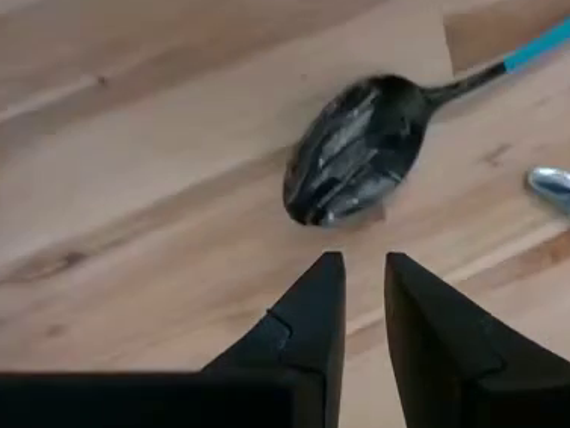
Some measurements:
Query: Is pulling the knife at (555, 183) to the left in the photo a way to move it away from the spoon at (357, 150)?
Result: No
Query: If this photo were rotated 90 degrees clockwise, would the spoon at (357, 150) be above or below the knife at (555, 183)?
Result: Above
